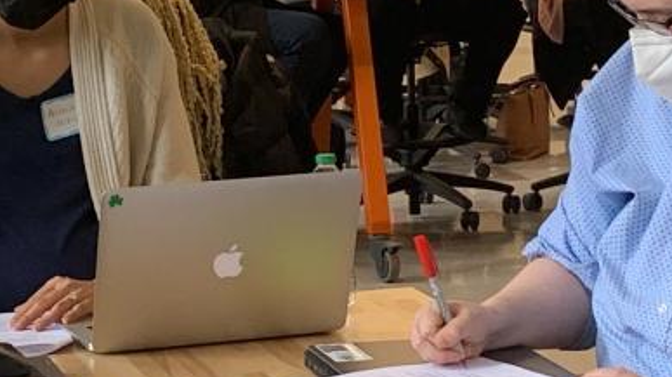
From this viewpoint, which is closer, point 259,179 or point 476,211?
point 259,179

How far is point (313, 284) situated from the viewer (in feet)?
7.08

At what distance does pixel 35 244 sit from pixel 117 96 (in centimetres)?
24

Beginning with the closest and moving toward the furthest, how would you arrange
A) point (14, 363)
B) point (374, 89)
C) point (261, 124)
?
point (14, 363) < point (261, 124) < point (374, 89)

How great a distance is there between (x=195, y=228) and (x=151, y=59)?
0.66 metres

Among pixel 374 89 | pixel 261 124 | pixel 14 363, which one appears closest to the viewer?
pixel 14 363

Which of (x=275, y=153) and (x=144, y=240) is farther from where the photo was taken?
(x=275, y=153)

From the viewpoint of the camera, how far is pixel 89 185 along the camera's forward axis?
2.58m

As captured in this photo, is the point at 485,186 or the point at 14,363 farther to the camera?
the point at 485,186

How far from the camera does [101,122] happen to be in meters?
2.57

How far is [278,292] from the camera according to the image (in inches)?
84.3

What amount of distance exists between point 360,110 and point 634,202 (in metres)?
3.35

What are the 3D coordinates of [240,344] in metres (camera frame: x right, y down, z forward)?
(-0.11, 0.19, 2.17)

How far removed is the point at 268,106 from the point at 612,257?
1677 millimetres

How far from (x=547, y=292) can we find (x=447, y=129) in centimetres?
435

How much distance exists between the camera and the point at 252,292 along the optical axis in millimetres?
2126

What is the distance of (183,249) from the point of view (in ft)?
6.73

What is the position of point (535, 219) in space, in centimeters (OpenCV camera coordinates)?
(65, 10, 598)

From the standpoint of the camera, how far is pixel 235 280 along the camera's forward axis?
6.90ft

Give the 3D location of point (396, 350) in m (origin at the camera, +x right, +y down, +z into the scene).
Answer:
(0.07, 0.19, 2.10)

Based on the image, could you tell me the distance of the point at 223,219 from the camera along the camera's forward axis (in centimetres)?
205

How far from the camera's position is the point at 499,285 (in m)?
5.09

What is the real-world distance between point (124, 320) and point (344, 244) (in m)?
0.28
